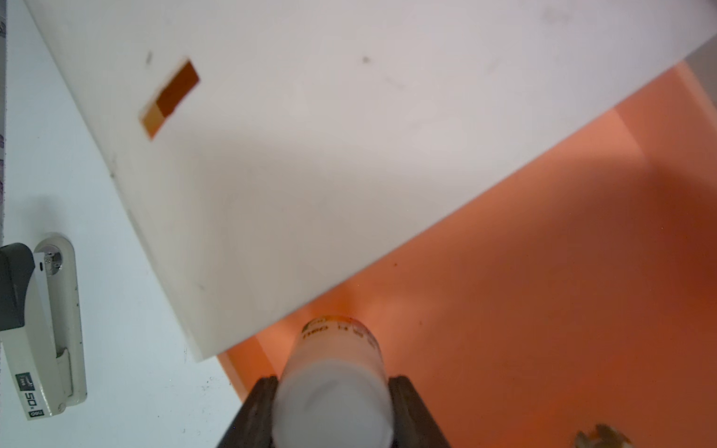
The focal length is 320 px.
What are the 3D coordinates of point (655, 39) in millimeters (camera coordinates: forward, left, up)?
(68, -61, 36)

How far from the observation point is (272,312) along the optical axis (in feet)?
0.230

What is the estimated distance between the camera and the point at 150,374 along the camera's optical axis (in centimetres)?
30.0

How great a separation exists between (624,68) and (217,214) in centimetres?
9.1

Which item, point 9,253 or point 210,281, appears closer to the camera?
point 210,281

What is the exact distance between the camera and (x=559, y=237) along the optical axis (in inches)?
5.51

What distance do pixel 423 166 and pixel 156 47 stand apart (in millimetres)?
69

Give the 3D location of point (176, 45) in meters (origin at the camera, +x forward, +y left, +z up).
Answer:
(0.071, 0.043, 0.040)

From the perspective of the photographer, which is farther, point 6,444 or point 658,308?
point 6,444

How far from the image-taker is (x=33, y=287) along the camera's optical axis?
259 mm

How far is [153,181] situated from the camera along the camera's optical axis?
80 millimetres

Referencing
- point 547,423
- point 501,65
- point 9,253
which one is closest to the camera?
point 501,65

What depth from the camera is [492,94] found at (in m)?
0.064

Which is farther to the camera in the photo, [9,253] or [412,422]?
[9,253]

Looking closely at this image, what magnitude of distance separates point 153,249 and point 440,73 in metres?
0.089

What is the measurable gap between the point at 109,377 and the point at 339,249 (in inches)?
14.22

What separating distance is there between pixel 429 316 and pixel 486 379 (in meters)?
0.033

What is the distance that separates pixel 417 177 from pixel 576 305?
0.378 ft

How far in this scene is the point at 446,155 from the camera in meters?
0.064

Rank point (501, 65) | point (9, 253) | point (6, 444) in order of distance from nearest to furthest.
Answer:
point (501, 65) < point (9, 253) < point (6, 444)

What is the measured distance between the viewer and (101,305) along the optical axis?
0.299 metres

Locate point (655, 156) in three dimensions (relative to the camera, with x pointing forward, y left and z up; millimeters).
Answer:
(140, -123, 27)

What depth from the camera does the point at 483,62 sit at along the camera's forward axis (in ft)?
0.212
